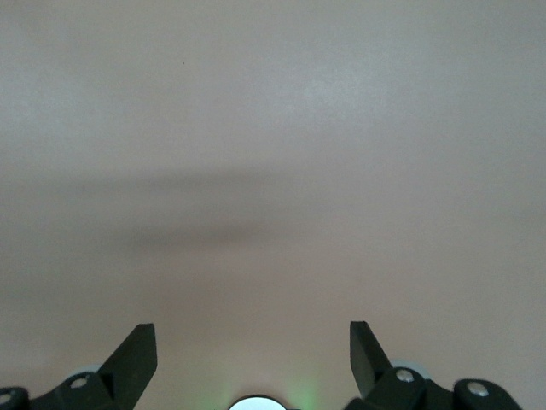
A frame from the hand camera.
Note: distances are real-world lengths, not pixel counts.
Measure the straight-line distance from the point at (70, 296) to the point at (7, 209).
20.0 cm
Distance of the point at (70, 296) from the lens?
64.6 cm
How far is the point at (514, 333) away from the point at (136, 260)?
76.8 cm
How far away from the viewer does the point at (361, 186) sit?
59.8 cm
what is distance of the point at (488, 172) to the camera
58.6 cm
